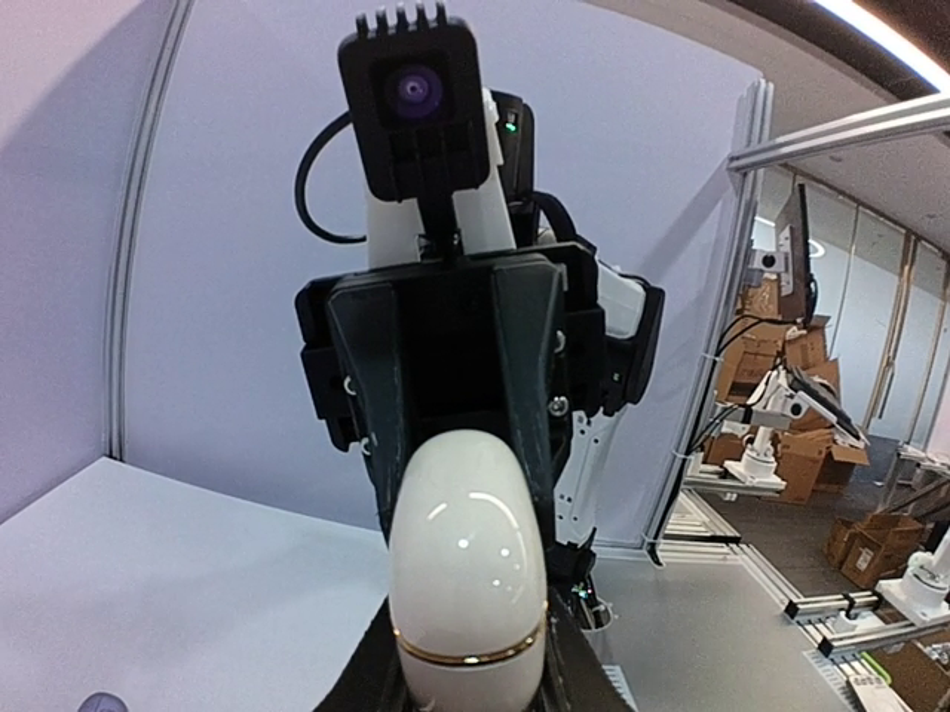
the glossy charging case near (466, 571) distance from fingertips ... 39mm.
